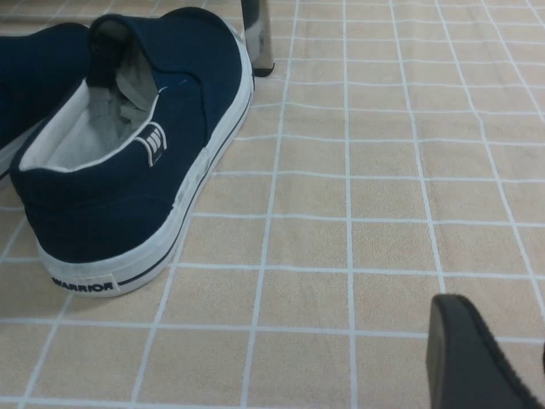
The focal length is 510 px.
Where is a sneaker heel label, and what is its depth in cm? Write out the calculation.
Pixel: (101, 283)
Edge pixels: (57, 285), (116, 283)
Size in the image = sqrt((116 - 57)^2 + (285 - 283)^2) = 59 px
True size ≈ 3.0 cm
Distance from the camera = focal length * true size / size in the image = 510 * 3.0 / 59 = 25.9 cm
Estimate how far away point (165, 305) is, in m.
0.261
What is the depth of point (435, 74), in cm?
42.5
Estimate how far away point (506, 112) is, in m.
0.383
